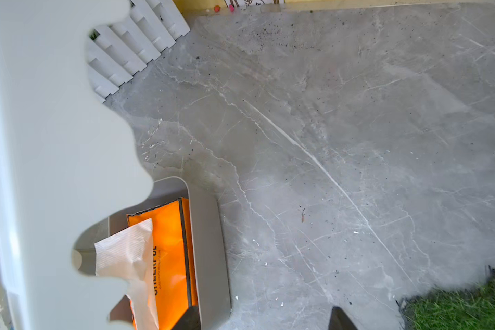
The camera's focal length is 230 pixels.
If this photo were mirrored horizontally, on which side of the gripper would the white tissue seen at [124, 253] appear, left or right?
A: left
B: right
B
One statement says the white tissue seen at [124, 253] is right of the image centre; another says it is left. Which should be accepted, the second or the first?
A: the second
B: the first
A
